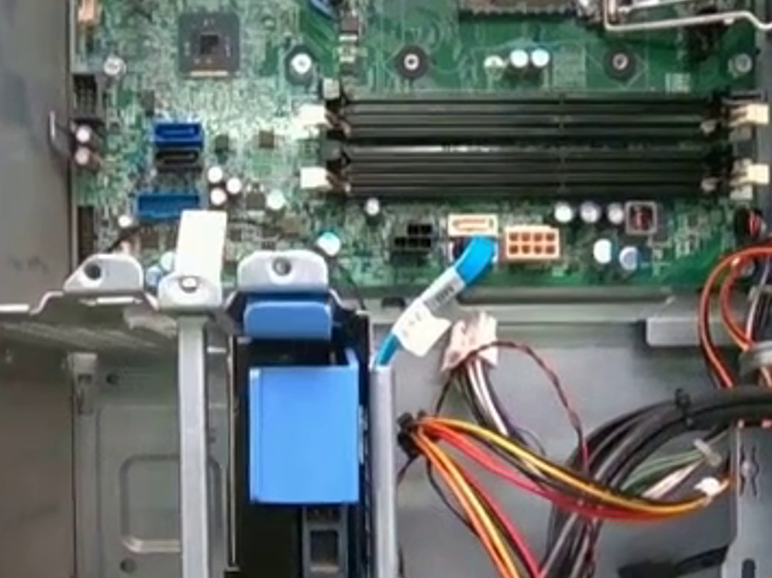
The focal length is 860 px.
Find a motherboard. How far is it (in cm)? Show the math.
Pixel: (370, 68)
Opposite edges: (72, 82), (755, 82)
Apparent size = 755 - 72 = 683 px
Actual size ≈ 24.4 cm
Distance = focal length · actual size / apparent size = 860 · 24.4 / 683 = 30.7 cm
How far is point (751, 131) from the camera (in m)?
0.303
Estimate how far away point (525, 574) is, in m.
0.253
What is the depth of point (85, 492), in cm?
32.1
